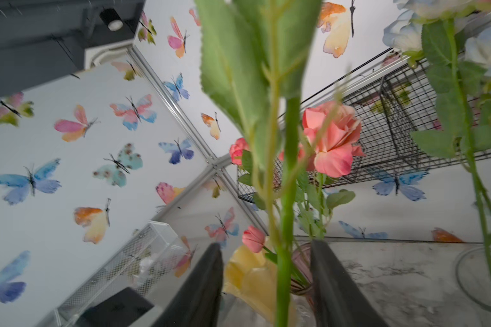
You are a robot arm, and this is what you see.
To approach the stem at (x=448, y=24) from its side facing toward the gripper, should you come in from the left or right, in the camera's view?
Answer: Left
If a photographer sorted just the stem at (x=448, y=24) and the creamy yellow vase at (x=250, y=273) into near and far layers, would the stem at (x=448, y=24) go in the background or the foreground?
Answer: The foreground
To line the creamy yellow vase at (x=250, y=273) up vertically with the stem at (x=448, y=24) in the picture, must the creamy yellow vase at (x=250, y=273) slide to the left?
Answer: No
